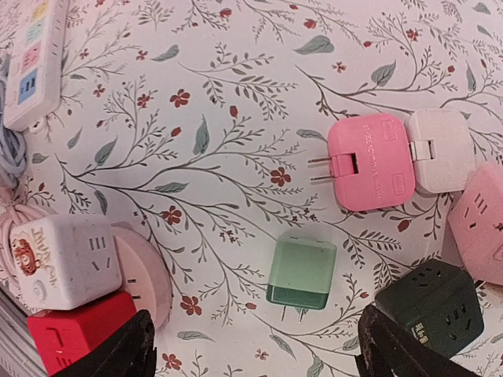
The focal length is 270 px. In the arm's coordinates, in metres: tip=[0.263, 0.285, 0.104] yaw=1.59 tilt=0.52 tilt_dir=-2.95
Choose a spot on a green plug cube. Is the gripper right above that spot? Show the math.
Green plug cube: at (301, 275)
Going straight down, the gripper lands at: (266, 277)
Gap right in the image ≈ 0.022 m
Gap up in the image ≈ 0.002 m
Image right, in the arm's axes = (cos(yaw), sin(yaw)) = (cos(1.59), sin(1.59)) = (-0.019, 1.000)
Image up, in the arm's axes = (-sin(yaw), cos(yaw)) = (-1.000, -0.019)
Move = gap right × image right + gap up × image up = 0.022 × (-0.019, 1.000) + 0.002 × (-1.000, -0.019) = (-0.002, 0.022) m
Target = tip + move = (0.263, 0.285) + (-0.002, 0.022) = (0.261, 0.307) m
Distance to move = √((-0.002)² + 0.022²) = 0.022 m
Lined up (within 0.02 m)? 0.022 ≥ 0.02, so no
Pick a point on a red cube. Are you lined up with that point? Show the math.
Red cube: at (65, 335)
Going straight down, the gripper lands at: (266, 277)
Gap right in the image ≈ -0.114 m
Gap up in the image ≈ -0.031 m
Image right, in the arm's axes = (cos(yaw), sin(yaw)) = (cos(1.59), sin(1.59)) = (-0.019, 1.000)
Image up, in the arm's axes = (-sin(yaw), cos(yaw)) = (-1.000, -0.019)
Move = gap right × image right + gap up × image up = -0.114 × (-0.019, 1.000) + (-0.031) × (-1.000, -0.019) = (0.033, -0.113) m
Target = tip + move = (0.263, 0.285) + (0.033, -0.113) = (0.296, 0.172) m
Distance to move = √(0.033² + (-0.113)²) = 0.118 m
Lined up (within 0.02 m)? 0.118 ≥ 0.02, so no
